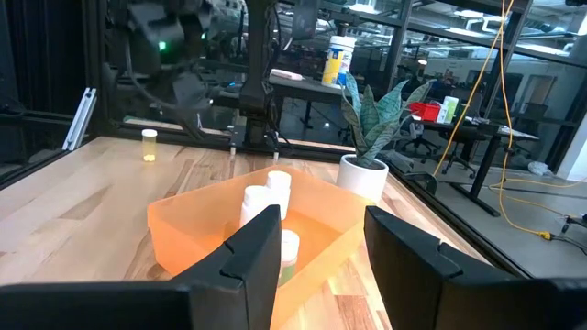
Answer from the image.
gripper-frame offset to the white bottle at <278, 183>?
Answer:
38 mm to the left, 110 mm down, 275 mm forward
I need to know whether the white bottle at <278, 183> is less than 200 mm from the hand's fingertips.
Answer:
No
